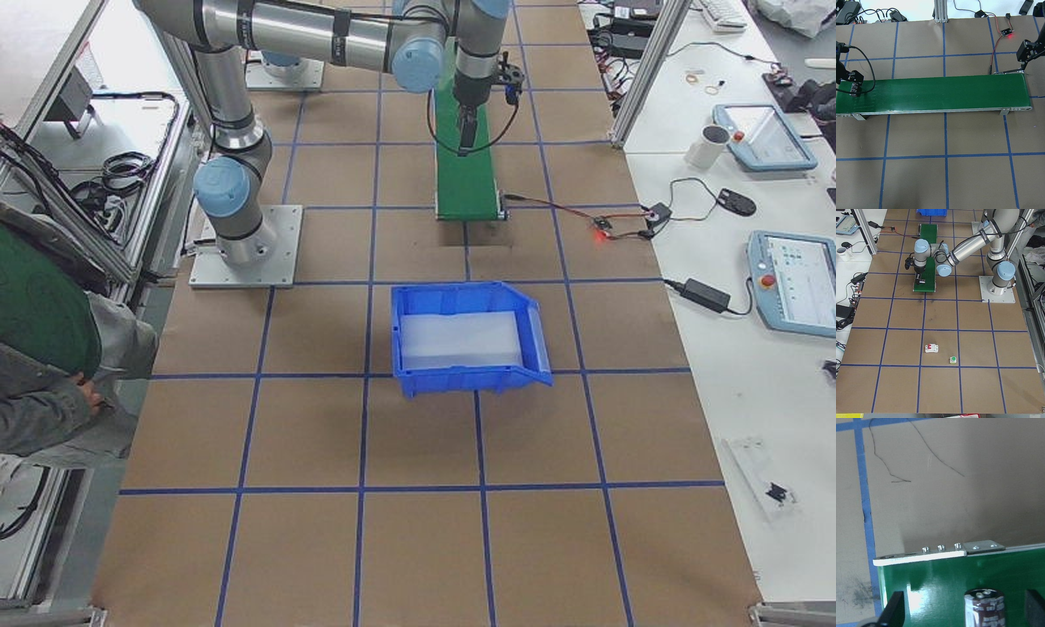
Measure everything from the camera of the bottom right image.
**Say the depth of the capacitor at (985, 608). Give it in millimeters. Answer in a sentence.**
Measured from the camera, the capacitor at (985, 608) is 160 mm away.

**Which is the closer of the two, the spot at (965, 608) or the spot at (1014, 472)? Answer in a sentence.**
Between the spot at (965, 608) and the spot at (1014, 472), the lens is nearest to the spot at (965, 608).

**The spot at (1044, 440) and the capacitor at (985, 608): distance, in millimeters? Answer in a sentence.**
In the real scene, the spot at (1044, 440) and the capacitor at (985, 608) are separated by 204 mm, point to point.

